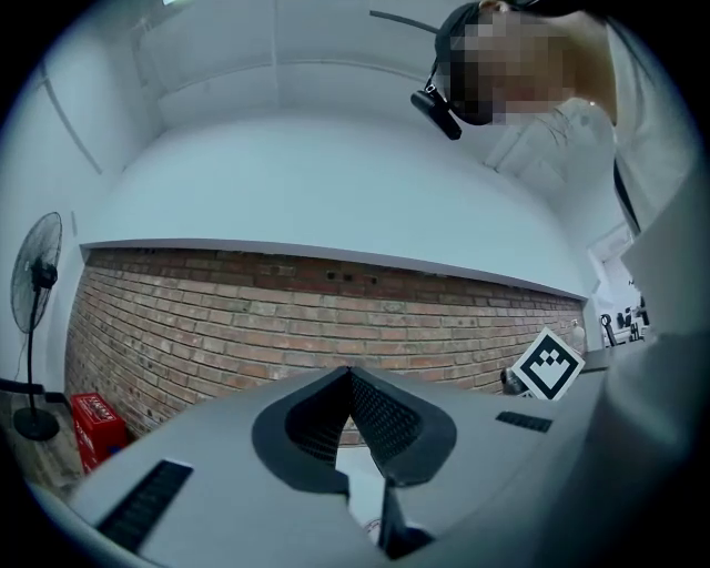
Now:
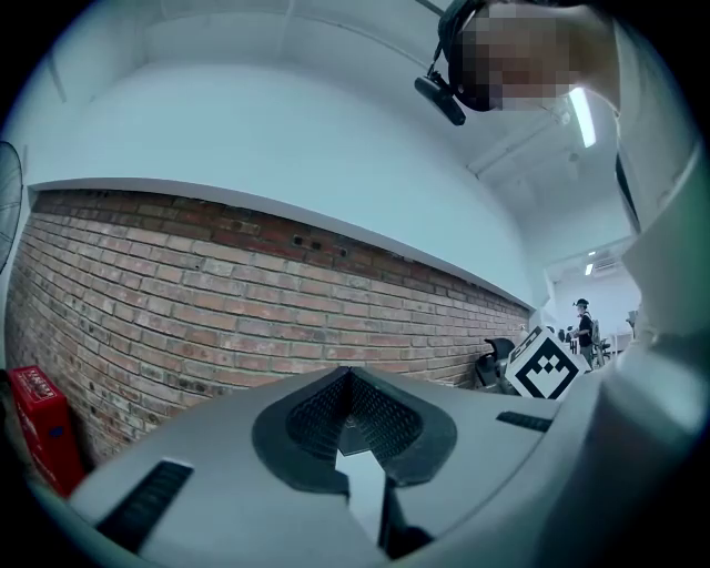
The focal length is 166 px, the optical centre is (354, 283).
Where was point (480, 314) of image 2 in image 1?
[528, 317]
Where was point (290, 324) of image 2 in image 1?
[331, 354]
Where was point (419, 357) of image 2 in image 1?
[465, 375]
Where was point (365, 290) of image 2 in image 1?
[400, 313]
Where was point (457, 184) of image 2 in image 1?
[477, 185]
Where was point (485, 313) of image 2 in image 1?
[533, 315]
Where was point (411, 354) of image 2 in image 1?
[455, 373]
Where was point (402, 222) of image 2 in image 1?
[426, 240]
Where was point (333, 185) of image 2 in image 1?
[354, 220]
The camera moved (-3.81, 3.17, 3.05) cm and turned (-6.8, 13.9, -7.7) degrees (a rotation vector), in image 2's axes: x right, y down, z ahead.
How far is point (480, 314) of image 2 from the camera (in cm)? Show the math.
Match in image 1: (528, 317)
Lens distortion: too large to triangulate
Depth by eye: about 114.8 cm
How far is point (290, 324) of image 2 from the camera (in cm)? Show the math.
Match in image 1: (331, 354)
Lens distortion: small
Corrected for the turn = (331, 354) rotated by (6.8, -13.9, 7.7) degrees = (281, 329)
Shift in x = 281 - 290 = -9 px, too small to triangulate
Depth by eye: about 57.9 cm
